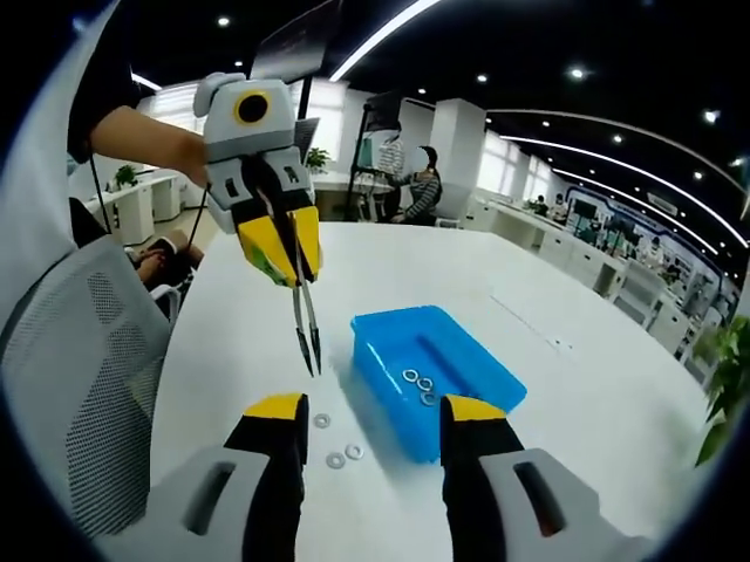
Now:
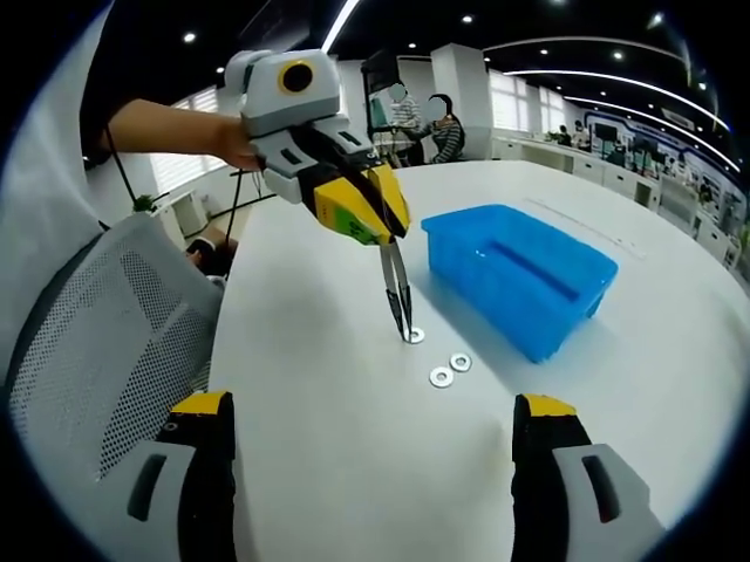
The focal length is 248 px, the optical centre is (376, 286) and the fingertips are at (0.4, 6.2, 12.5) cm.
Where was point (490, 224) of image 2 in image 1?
[419, 324]
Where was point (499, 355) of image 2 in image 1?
[389, 451]
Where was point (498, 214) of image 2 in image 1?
[429, 316]
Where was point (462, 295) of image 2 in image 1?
[372, 390]
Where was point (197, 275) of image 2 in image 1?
[145, 295]
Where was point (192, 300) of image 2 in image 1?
[138, 317]
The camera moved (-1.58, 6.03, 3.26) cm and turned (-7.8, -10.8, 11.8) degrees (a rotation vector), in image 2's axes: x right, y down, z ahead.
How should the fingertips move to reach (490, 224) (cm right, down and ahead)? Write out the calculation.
Match in image 1: (419, 324)
Lens distortion: too large to triangulate
Estimated depth ≈ 26.9 cm
Right of the camera ≈ 13.7 cm
Down from the camera ≈ -7.5 cm
From the fingertips = (right, down, depth) − fingertips = (13.7, -7.5, 26.9) − (0.4, 6.2, 12.5) = (13.3, -13.7, 14.4) cm
If I closed now, would that point be between the fingertips? no
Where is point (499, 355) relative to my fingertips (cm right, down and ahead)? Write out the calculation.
Match in image 1: (389, 451)
Lens distortion: too large to triangulate
Estimated depth ≈ 15.8 cm
Right of the camera ≈ 8.9 cm
Down from the camera ≈ 5.0 cm
From the fingertips = (right, down, depth) − fingertips = (8.9, 5.0, 15.8) − (0.4, 6.2, 12.5) = (8.5, -1.2, 3.3) cm
If I closed now, would that point be between the fingertips? no
